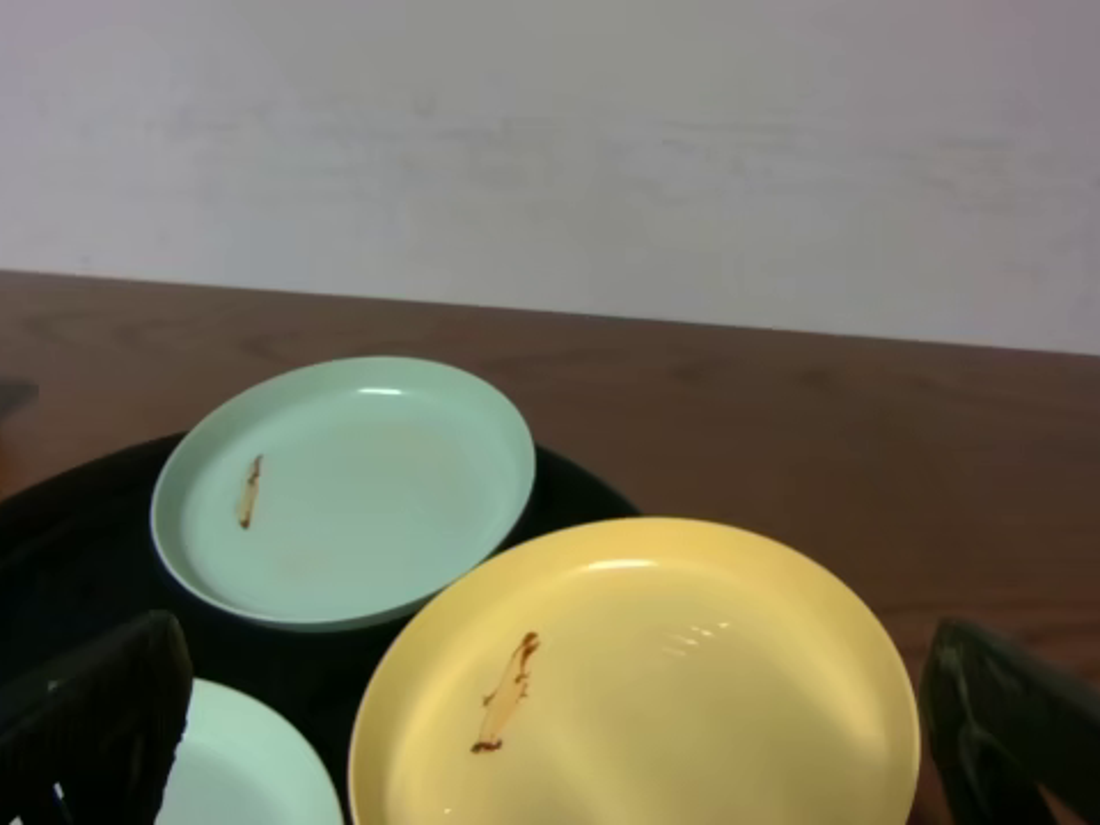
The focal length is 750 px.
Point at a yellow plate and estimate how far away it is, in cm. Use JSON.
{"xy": [647, 677], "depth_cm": 28.4}
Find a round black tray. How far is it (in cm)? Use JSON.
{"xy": [40, 574], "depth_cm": 34.6}
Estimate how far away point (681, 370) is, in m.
0.525
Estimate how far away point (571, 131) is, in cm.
55.0
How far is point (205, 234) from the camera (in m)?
0.649
